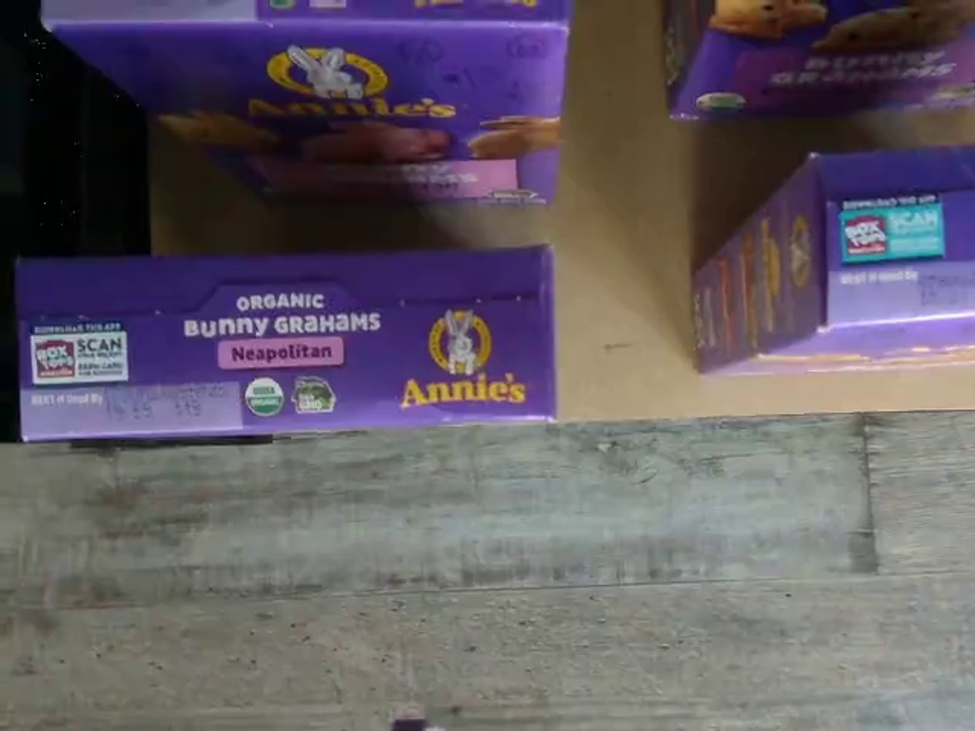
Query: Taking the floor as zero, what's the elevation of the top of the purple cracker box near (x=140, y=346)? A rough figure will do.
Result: Its top is 28 centimetres up.
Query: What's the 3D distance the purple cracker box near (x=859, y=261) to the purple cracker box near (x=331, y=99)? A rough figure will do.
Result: Around 16 centimetres.
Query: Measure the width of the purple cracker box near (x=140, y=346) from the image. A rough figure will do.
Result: roughly 4 centimetres
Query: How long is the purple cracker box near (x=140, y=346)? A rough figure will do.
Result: Around 13 centimetres, longest side.
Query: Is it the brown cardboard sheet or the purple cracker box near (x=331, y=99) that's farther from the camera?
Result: That's the brown cardboard sheet.
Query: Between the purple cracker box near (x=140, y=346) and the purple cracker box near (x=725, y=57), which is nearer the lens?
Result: The purple cracker box near (x=140, y=346) sits closer.
